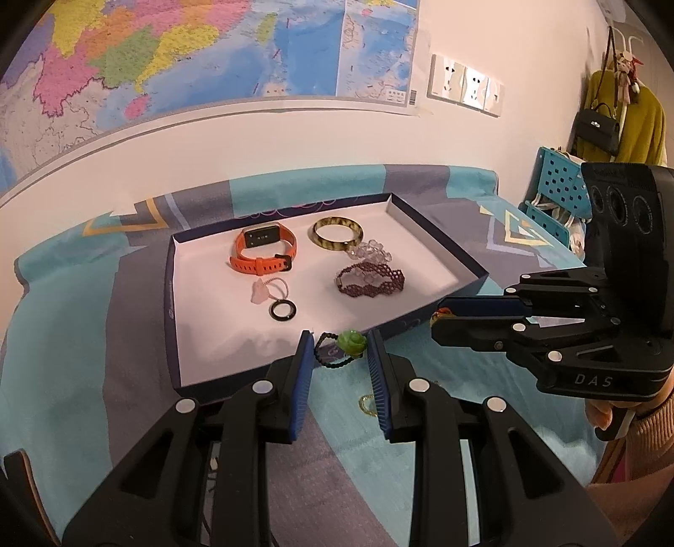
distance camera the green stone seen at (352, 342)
About 12.1 centimetres.
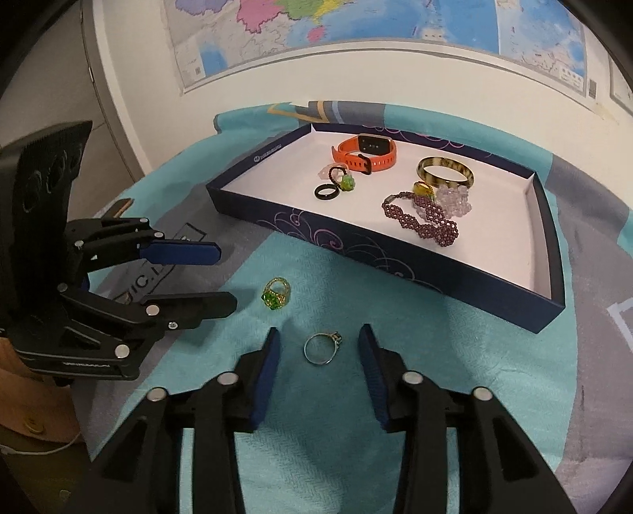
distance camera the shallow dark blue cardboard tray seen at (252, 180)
About 24.8 centimetres.
